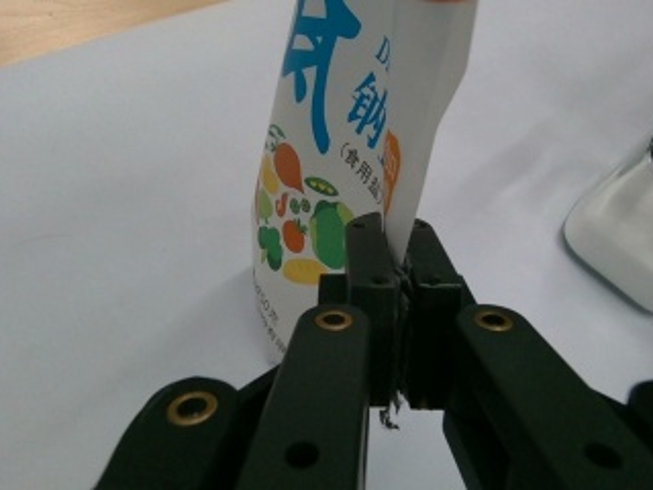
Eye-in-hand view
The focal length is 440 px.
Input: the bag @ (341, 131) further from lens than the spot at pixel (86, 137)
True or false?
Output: False
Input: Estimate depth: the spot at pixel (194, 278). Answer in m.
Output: Approx. 0.188 m
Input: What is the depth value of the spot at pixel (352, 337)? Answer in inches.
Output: Approx. 2.8 in
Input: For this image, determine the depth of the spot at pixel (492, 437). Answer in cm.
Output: Approx. 6.9 cm
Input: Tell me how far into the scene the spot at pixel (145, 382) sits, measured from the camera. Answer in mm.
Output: Approx. 163 mm
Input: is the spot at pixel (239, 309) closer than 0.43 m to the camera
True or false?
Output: True
